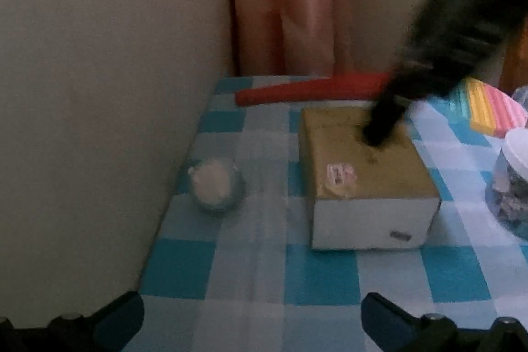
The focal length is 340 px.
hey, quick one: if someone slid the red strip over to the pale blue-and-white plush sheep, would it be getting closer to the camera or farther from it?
closer
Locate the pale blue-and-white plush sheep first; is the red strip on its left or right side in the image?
right
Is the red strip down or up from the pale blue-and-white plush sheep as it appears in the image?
up
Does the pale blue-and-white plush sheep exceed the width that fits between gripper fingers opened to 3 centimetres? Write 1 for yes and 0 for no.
1
